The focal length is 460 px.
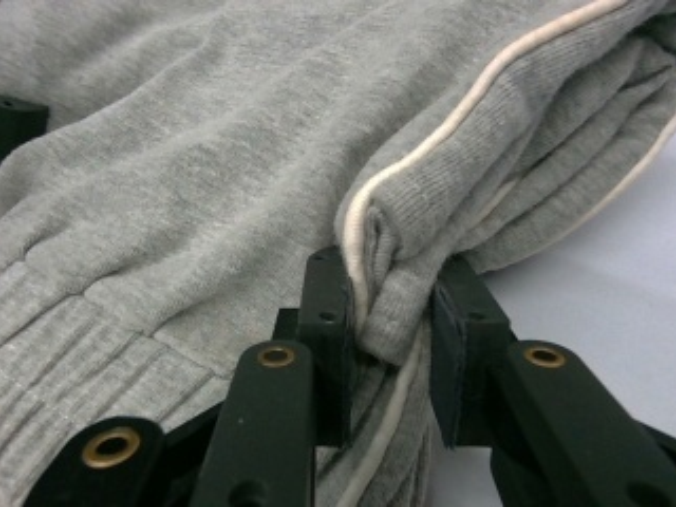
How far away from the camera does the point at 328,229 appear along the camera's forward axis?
96mm

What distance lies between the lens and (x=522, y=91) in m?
0.080

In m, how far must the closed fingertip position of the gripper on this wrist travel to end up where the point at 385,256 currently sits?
0.033

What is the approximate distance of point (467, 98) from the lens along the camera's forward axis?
0.083 metres

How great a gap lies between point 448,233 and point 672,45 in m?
0.057

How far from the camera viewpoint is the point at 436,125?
0.086m

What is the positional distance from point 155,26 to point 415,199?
145mm

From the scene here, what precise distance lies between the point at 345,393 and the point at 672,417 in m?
0.080

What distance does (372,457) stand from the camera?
77 millimetres

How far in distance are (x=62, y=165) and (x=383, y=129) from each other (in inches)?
3.66

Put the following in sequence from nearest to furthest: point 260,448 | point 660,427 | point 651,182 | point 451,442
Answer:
point 260,448
point 451,442
point 660,427
point 651,182

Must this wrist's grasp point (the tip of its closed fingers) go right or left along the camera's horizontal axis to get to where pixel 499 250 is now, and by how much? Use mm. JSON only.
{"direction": "right", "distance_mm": 23}

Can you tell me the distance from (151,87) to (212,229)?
0.078m

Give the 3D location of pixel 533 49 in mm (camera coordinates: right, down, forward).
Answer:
(35, -37, 81)

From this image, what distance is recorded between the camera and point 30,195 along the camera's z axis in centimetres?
12.7

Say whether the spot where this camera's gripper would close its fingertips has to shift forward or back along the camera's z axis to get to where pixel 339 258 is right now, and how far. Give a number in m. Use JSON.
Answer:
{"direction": "back", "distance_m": 0.024}

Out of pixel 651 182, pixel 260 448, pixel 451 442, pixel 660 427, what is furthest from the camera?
pixel 651 182

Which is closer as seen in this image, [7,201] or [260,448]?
[260,448]

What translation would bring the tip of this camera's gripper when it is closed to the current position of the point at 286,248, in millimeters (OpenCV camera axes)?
(-21, -8, -16)

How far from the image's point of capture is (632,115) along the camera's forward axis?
0.304ft

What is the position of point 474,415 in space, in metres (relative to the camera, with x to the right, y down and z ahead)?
(0.022, 0.026, 0.074)

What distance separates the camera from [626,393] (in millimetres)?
105

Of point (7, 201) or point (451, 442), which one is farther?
point (7, 201)

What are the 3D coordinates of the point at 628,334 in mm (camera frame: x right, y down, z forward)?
(71, 20, 110)

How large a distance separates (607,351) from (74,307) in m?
0.121

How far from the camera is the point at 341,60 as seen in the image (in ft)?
0.415

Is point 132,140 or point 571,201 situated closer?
point 571,201
